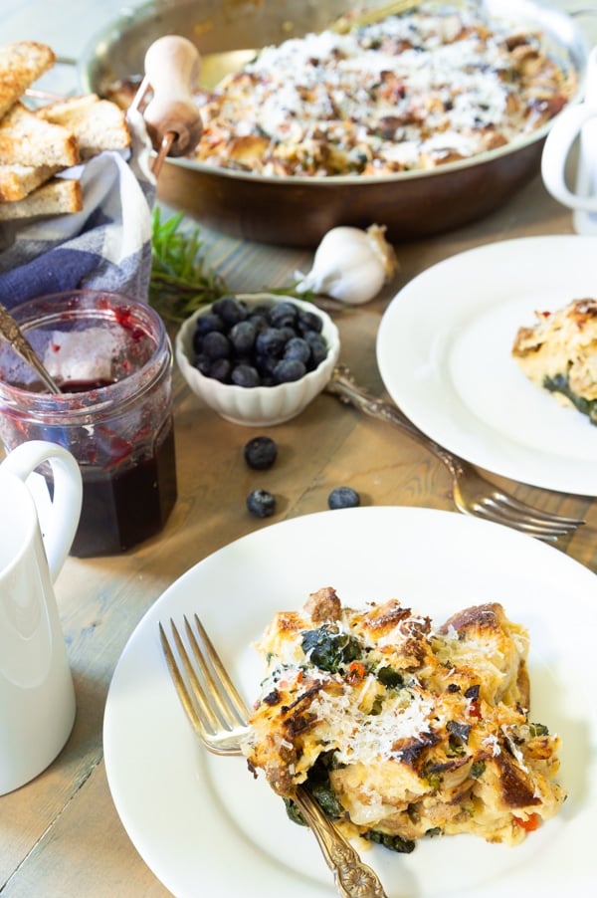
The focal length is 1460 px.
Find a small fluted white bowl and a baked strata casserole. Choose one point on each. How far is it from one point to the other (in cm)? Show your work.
Small fluted white bowl: pixel (258, 396), depth ≈ 75.5 cm
Baked strata casserole: pixel (405, 722), depth ≈ 56.9 cm
Difference across the image ≈ 14.8 cm
Depth difference = 75.5 − 56.9 = 18.6 cm
Distance = √(difference across the image² + depth difference²) = √(14.8² + 18.6²) = 23.8 cm
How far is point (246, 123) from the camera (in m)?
0.941
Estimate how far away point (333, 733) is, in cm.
56.8
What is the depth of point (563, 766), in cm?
59.6
